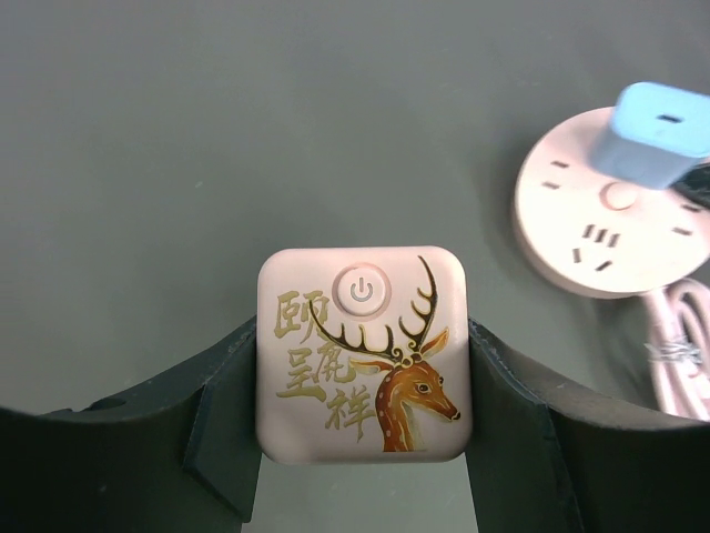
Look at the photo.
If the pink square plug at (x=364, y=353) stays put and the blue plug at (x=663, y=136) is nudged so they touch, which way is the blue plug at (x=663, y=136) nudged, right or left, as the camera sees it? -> left
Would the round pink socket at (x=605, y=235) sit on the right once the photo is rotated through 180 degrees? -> no
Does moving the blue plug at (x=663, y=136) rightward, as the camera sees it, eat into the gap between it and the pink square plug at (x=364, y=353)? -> no
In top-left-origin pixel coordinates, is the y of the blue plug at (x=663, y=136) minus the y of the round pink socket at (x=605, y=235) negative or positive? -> negative
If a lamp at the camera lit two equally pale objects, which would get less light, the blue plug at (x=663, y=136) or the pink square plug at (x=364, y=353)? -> the blue plug
